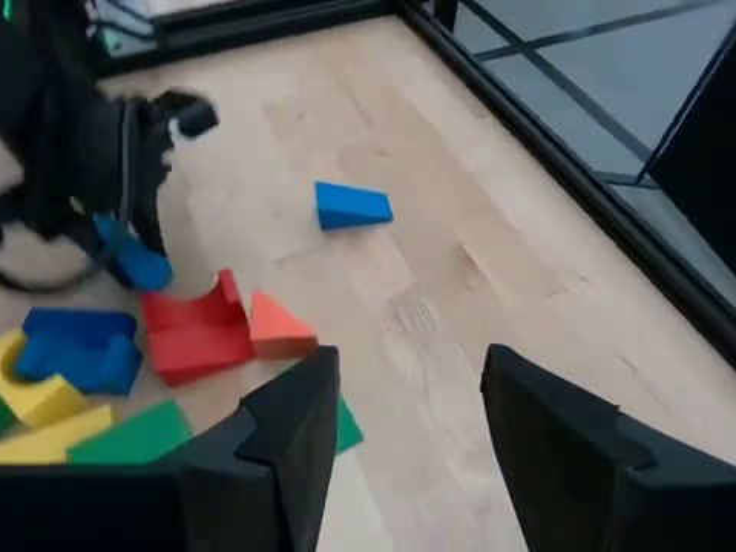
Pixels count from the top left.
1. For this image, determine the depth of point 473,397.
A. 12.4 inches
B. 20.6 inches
A
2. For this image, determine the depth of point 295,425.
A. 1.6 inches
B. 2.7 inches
B
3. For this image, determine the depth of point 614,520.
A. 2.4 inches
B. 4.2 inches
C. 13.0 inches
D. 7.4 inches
A
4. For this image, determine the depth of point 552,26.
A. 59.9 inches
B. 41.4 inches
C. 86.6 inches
C
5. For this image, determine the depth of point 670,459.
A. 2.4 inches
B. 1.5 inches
A
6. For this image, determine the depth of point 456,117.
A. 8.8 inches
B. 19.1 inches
B
